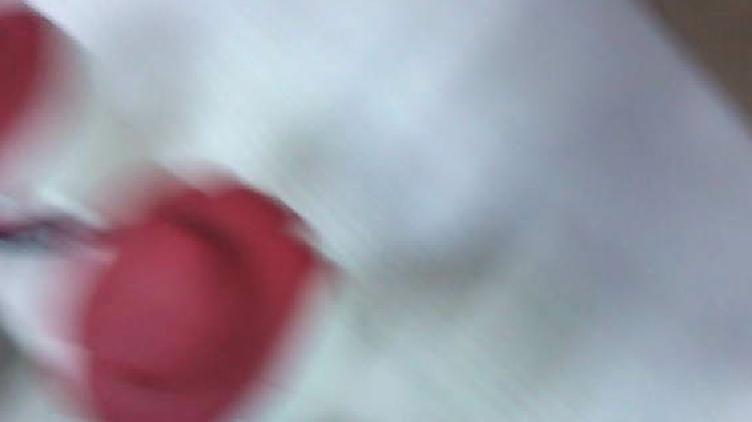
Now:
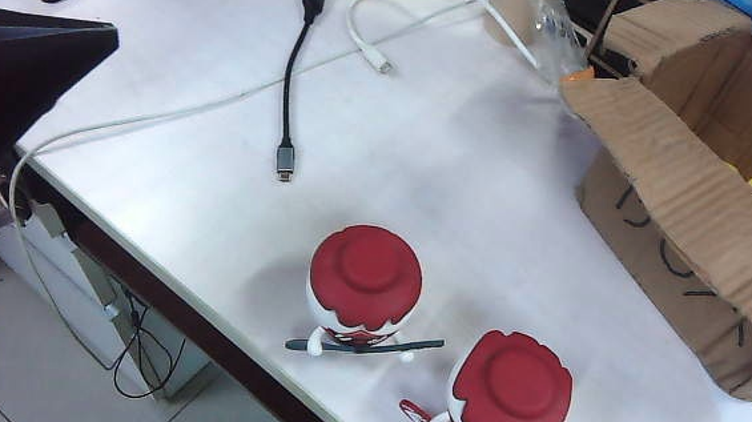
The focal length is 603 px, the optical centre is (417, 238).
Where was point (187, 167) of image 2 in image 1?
out of view
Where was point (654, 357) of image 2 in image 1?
[694, 210]
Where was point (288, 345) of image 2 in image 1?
out of view
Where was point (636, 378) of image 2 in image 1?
[641, 260]
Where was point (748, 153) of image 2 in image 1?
out of view
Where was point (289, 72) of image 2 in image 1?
out of view
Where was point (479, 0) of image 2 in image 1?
out of view
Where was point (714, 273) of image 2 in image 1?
out of view
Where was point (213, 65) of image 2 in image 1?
out of view
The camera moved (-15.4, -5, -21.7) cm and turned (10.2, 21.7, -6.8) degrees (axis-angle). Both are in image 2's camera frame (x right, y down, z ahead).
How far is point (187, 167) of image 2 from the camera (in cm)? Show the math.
Same point in image 1: out of view, so can't triangulate
Depth ≈ 43.5 cm
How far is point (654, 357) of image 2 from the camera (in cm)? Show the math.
Same point in image 1: (694, 210)
Lens distortion: small
With the camera's turn undone = (694, 210) rotated by (-10.2, -21.7, 6.8) degrees = (445, 334)
Disparity in x = 445 - 654 = -209 px
Pixels from centre = 445 - 417 = 28 px
Depth = (focal length * move right - pixels from centre * move ahead) / disparity = (603 * (-15.4) - 28 * (-21.7)) / (-209) = (-9286.2 - (-607.6)) / (-209) = -8678.6 / (-209) = 41.5 cm
